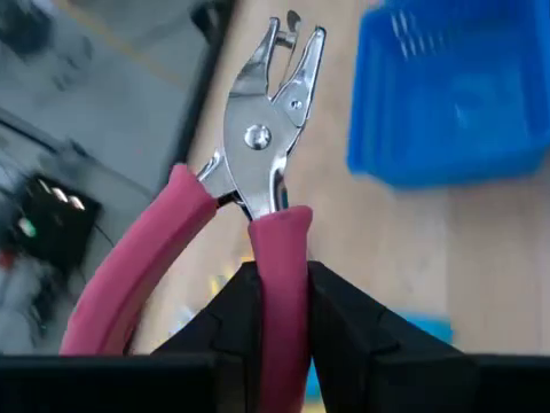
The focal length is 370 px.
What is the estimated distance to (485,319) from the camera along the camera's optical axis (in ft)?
0.727

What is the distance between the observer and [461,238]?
0.814 ft

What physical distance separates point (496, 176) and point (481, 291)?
0.074 meters

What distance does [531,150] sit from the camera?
204 millimetres

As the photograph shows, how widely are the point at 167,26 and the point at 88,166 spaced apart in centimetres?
132.8

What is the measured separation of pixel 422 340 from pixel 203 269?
1.052ft

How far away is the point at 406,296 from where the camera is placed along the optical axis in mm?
251

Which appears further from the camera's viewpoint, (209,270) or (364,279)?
(209,270)

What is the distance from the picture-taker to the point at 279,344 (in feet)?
0.275

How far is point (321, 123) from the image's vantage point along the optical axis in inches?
14.34

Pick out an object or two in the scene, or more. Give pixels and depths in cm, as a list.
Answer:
- pliers (279, 270): 8.9 cm

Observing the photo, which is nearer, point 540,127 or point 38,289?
point 540,127

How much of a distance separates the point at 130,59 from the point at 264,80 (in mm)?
3604

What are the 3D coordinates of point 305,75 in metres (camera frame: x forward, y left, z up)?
(0.111, -0.009, 0.039)

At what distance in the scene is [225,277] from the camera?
33.6cm

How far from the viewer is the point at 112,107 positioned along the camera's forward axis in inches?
117.93

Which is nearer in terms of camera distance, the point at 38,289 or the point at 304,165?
the point at 304,165

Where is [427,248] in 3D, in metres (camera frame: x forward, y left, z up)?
(0.257, -0.102, -0.028)
